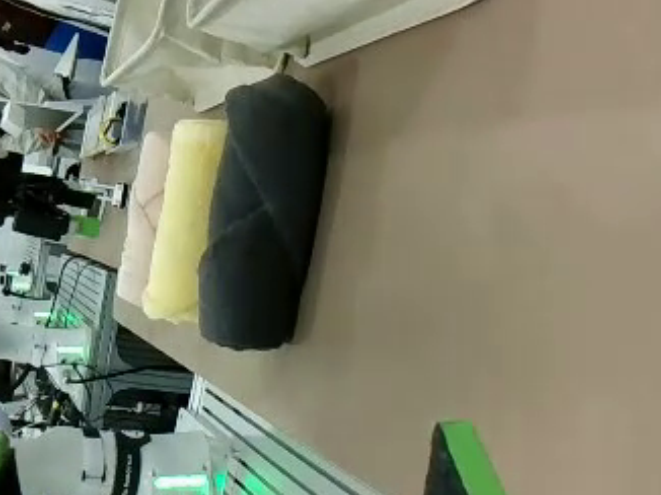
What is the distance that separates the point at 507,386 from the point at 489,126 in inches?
5.98

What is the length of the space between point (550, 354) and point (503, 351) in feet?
0.11

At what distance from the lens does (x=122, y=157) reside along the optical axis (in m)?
2.23

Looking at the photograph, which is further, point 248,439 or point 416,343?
point 248,439

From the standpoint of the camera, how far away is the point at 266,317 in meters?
0.57

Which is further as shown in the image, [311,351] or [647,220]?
[311,351]

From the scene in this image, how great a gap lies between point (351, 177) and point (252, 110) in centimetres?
9.4

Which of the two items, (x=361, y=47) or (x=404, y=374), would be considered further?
(x=361, y=47)

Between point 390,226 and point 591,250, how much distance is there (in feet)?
0.59

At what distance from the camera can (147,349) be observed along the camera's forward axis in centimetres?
208.4

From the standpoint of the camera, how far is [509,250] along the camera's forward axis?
399 millimetres

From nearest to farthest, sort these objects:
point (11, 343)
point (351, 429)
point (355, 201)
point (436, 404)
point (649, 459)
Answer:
point (649, 459) < point (436, 404) < point (351, 429) < point (355, 201) < point (11, 343)

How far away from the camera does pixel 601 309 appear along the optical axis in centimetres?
33.5

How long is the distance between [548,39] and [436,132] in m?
0.11

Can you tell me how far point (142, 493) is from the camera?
0.99 metres

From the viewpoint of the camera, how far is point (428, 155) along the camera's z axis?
48.0 centimetres

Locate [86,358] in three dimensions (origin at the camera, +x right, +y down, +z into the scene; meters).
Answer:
(-0.693, 0.317, 2.012)

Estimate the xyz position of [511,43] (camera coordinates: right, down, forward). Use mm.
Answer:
(110, -120, 421)

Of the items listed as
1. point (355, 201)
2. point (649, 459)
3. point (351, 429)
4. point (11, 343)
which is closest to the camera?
point (649, 459)

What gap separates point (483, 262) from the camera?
415 mm

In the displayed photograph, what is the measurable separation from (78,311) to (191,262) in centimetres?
178.5

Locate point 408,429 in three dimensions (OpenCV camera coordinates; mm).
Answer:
(50, 111, 446)

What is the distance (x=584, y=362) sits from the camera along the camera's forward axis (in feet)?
1.11
